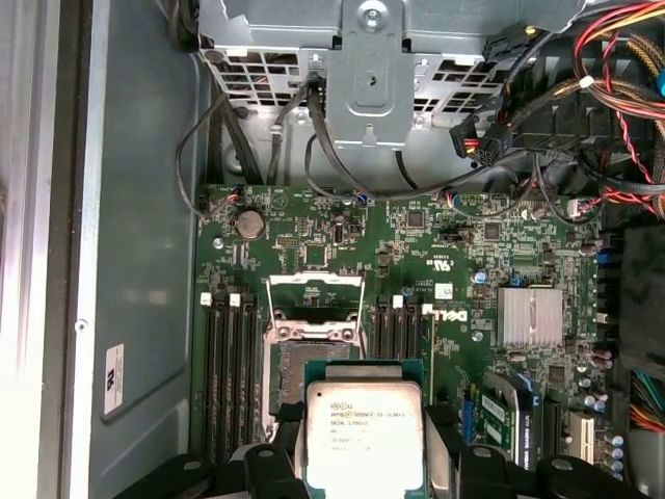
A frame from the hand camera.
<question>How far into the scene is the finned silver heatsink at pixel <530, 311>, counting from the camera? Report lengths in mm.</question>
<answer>300 mm</answer>
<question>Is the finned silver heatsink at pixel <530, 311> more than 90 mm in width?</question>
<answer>No</answer>
